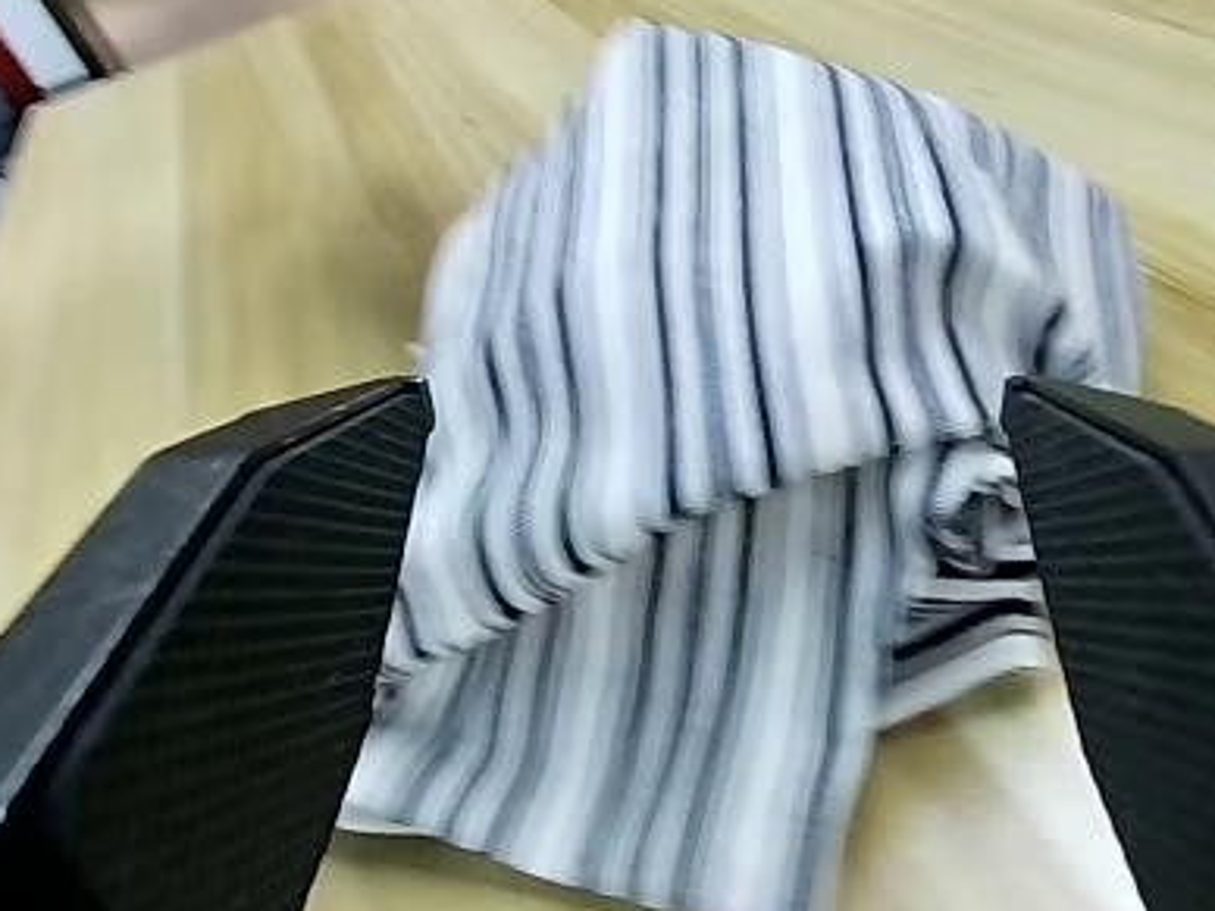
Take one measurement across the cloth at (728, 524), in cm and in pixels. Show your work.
Actual size ≈ 16.1 cm
Edges: (625, 897), (854, 74)
Size in the image = sqrt((854 - 625)^2 + (897 - 74)^2) = 854 px
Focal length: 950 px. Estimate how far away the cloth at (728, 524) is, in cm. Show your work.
Distance = focal length * actual size / size in the image = 950 * 16.1 / 854 = 17.9 cm
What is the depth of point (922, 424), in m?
0.173
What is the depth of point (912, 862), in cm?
16.0
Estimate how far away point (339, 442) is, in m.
0.082
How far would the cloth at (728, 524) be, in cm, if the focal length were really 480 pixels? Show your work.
Distance = focal length * actual size / size in the image = 480 * 16.1 / 854 = 9.0 cm
